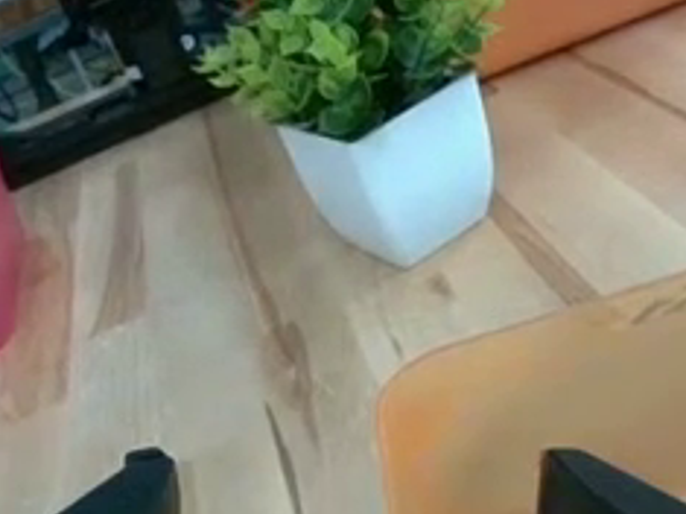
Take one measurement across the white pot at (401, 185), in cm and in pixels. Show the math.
Actual size ≈ 7.8 cm
Edge pixels: (316, 204), (491, 156)
Apparent size = sqrt((491 - 316)^2 + (204 - 156)^2) = 181 px
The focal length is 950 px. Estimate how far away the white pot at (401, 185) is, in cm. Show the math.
Distance = focal length * actual size / apparent size = 950 * 7.8 / 181 = 40.9 cm
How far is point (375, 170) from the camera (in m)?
0.377
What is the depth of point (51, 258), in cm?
58.1
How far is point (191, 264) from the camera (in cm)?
49.9
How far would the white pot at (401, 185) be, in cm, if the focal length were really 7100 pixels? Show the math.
Distance = focal length * actual size / apparent size = 7100 * 7.8 / 181 = 306.0 cm
